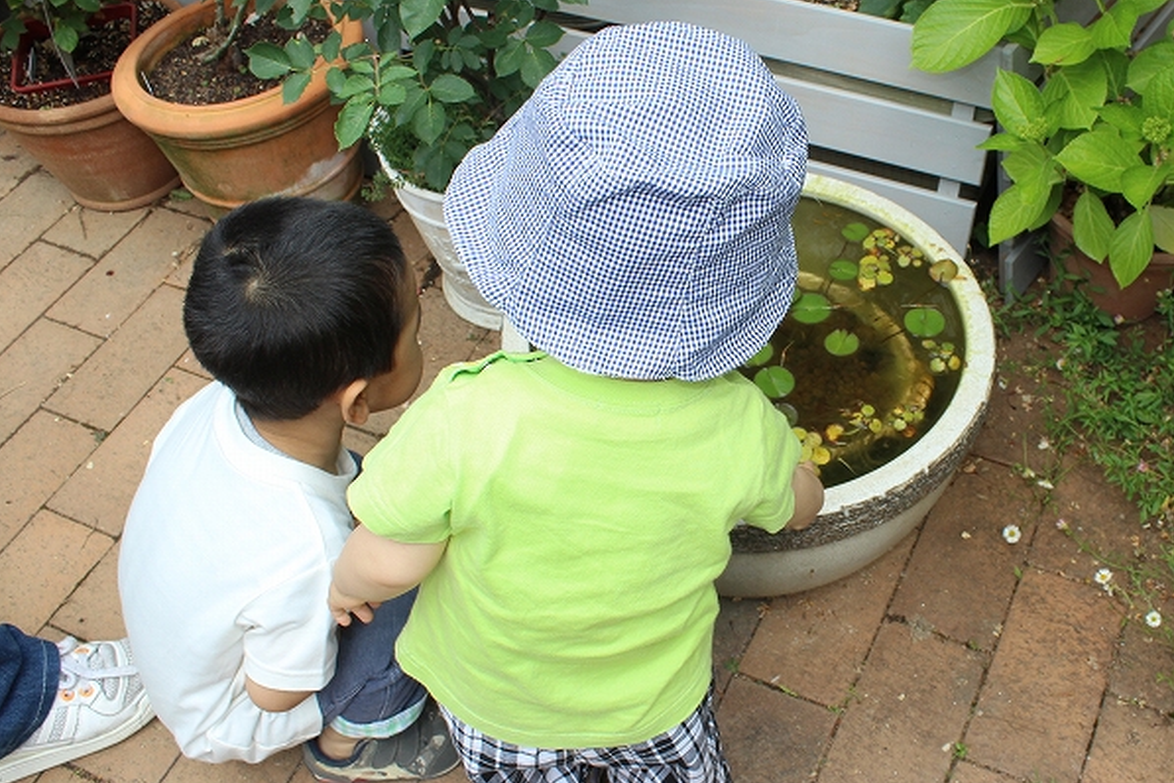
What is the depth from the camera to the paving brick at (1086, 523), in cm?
267.4
